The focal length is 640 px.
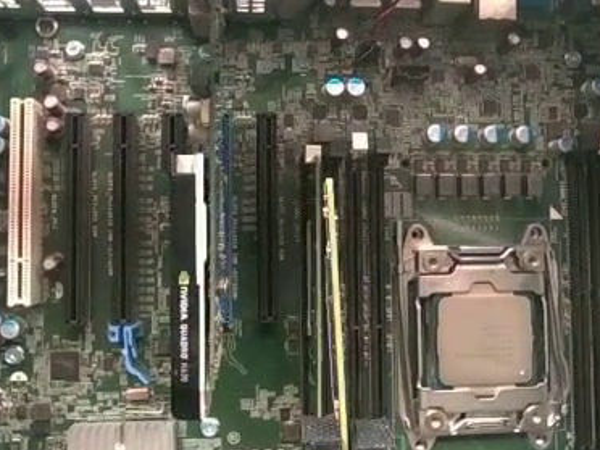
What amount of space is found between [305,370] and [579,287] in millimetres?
130

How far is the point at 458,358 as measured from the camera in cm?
28.2

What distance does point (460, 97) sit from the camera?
292mm

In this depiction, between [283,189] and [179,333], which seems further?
[283,189]

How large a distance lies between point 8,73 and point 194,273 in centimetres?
13.8

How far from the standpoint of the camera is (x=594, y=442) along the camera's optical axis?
0.290 metres

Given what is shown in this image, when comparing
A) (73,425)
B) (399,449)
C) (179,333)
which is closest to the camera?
(179,333)

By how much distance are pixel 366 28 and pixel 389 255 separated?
10.3 centimetres

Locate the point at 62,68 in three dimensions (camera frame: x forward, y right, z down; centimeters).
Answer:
(27.7, -10.4, -6.8)

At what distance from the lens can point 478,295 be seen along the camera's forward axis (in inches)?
11.21

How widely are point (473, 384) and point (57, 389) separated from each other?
18.0 cm

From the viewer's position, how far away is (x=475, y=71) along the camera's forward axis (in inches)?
11.14

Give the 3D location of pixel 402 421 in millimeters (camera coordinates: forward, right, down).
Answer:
(286, 46, 87)

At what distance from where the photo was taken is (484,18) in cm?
26.6

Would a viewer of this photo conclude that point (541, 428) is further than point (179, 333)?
Yes

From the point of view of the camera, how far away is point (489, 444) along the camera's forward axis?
0.950 feet

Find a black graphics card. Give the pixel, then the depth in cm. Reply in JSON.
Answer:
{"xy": [187, 292], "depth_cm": 21.1}

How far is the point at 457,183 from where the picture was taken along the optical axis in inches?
11.39

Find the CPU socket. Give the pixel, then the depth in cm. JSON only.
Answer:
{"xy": [484, 337], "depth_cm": 28.3}
